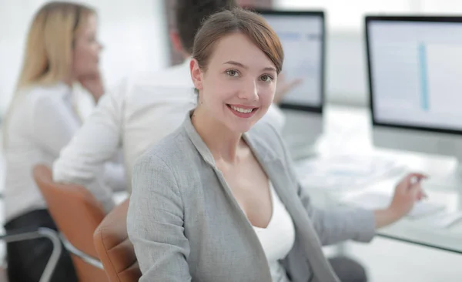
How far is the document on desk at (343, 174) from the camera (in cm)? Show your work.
Opposite edges: (298, 178), (403, 167)
Actual span ≈ 35.6 cm
Apparent span = √((403 − 298)² + (178 − 167)²) = 106 px
Focal length ≈ 700 px
Depth = focal length × actual span ÷ apparent span = 700 × 35.6 ÷ 106 = 235.1 cm
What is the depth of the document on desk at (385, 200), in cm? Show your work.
Opposite edges: (342, 201), (445, 207)
Actual span ≈ 30.4 cm
Apparent span = √((445 − 342)² + (207 − 201)²) = 103 px
Depth = focal length × actual span ÷ apparent span = 700 × 30.4 ÷ 103 = 206.6 cm
